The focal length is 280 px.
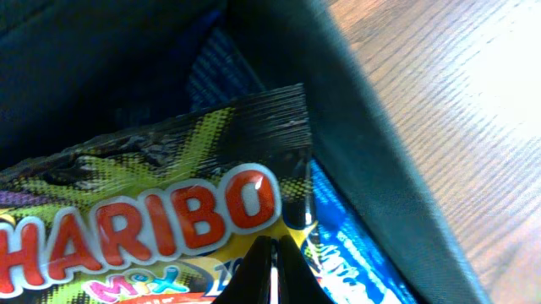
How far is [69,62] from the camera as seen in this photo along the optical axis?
0.106 m

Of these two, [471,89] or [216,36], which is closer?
[216,36]

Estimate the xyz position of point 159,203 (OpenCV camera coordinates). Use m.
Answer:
(-0.033, 0.015, 0.078)

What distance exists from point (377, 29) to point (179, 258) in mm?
136

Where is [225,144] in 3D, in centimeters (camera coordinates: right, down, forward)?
(-1.4, -0.2, 8.0)

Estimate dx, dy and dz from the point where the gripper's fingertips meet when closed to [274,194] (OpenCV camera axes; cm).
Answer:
(0.1, -2.1, -1.3)

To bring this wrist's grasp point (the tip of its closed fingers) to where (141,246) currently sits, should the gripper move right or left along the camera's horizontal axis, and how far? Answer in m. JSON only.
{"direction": "left", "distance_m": 0.037}

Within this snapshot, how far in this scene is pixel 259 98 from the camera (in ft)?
0.264

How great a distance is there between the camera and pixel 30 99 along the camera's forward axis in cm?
10.6

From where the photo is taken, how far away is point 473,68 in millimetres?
157

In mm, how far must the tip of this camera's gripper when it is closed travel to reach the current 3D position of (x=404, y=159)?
101

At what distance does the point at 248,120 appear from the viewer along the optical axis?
0.263 feet

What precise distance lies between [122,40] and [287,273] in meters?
0.107

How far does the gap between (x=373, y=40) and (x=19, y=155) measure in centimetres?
16.6

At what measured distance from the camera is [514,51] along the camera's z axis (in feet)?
0.530

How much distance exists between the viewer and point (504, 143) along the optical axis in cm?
17.2

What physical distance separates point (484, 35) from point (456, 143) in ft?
0.206

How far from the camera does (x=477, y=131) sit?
6.49 inches

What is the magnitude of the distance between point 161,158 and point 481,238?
0.681 feet

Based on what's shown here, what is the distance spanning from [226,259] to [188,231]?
0.58 inches

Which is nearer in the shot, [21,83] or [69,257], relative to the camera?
[69,257]

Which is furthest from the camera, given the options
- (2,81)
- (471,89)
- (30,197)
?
(471,89)

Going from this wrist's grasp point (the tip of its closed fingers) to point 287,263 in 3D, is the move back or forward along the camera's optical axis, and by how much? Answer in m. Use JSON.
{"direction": "back", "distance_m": 0.024}

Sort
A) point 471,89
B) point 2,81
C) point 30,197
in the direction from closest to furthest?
point 30,197 → point 2,81 → point 471,89

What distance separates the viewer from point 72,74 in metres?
0.107

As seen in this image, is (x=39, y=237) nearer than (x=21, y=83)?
Yes

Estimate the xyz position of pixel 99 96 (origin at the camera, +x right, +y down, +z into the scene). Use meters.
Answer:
(-0.073, -0.023, 0.114)
